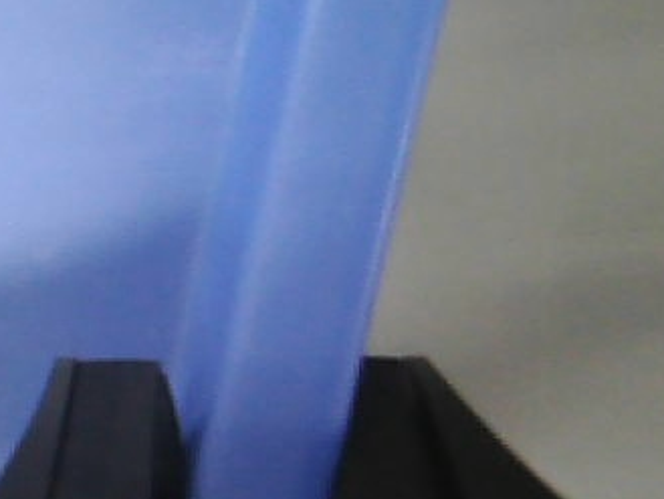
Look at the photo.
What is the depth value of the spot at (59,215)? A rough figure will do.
Around 15 cm.
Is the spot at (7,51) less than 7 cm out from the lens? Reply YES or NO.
NO.
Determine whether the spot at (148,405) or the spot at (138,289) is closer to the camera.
The spot at (148,405) is nearer the lens.
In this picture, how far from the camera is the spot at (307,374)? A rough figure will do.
Approximately 10 cm.
